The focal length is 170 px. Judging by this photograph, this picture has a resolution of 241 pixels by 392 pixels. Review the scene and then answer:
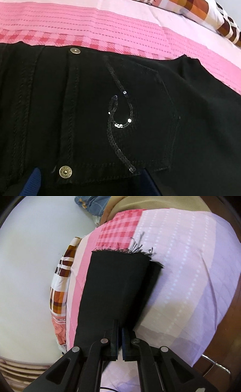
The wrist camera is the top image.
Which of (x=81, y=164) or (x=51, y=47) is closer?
(x=81, y=164)

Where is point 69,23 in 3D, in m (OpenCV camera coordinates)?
(-0.082, -0.134, 0.266)

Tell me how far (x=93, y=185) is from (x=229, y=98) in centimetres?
27.2

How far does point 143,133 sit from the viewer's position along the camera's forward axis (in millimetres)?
155

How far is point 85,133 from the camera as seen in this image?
0.430 ft

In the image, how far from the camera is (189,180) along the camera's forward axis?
0.150m

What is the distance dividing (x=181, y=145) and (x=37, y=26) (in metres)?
0.274

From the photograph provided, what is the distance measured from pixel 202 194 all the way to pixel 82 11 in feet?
1.186

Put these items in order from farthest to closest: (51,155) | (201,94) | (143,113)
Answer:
(201,94) > (143,113) > (51,155)

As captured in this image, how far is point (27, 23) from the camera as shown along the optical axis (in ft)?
0.789

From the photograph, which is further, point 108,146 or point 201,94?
point 201,94

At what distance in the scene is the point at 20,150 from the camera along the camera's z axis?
0.330ft

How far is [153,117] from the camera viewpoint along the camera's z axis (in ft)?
0.555

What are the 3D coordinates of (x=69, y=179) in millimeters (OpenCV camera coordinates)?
(-36, 60, 108)

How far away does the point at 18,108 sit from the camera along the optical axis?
0.113 m

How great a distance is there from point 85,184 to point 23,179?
4.9cm

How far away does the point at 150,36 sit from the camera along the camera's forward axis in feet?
1.042

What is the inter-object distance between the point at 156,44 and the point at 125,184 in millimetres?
257

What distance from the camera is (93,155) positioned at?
125 mm

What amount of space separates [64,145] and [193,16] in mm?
595

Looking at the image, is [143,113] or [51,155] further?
[143,113]

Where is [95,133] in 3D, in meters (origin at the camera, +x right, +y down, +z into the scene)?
(-0.020, 0.029, 0.135)

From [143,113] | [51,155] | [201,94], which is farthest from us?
[201,94]
